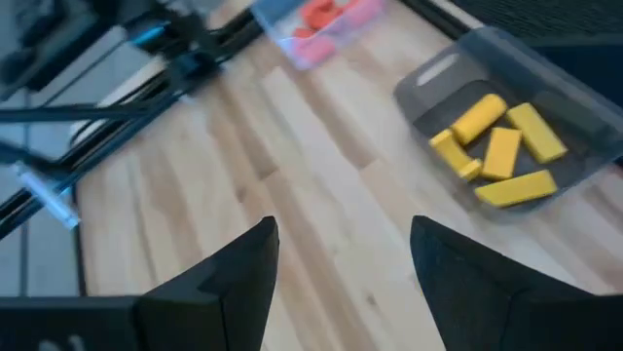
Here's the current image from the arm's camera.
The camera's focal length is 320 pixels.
[request] Please identify which of the spot at <321, 242> and the spot at <412, 283> is nearest the camera.
[reply] The spot at <412, 283>
[request] Give me the direct distance from the spot at <481, 128> to the spot at <412, 283>. Use centimetres.
[reply] About 20 cm
[request] farther from camera: the spot at <481, 128> or the spot at <129, 152>?
[reply] The spot at <129, 152>
[request] Which is closer to where the photo was taken from, the spot at <505, 122> or the spot at <199, 228>?
[reply] The spot at <505, 122>
[request] Let me know the depth of the spot at <39, 282>. Use centimetres.
[reply] About 60 cm
